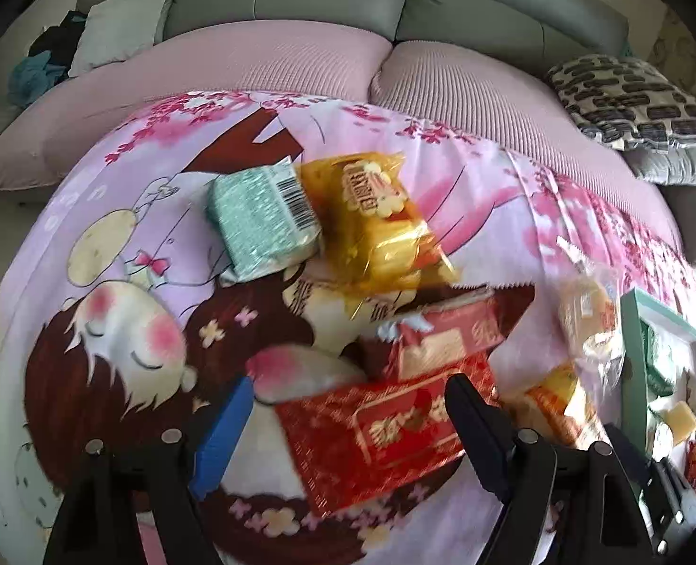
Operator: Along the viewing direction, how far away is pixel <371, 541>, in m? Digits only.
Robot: 0.099
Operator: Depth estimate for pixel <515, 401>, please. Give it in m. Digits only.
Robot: 0.124
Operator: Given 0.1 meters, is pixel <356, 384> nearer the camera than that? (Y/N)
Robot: N.
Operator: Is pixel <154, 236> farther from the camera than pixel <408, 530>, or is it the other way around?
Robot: pixel <154, 236>
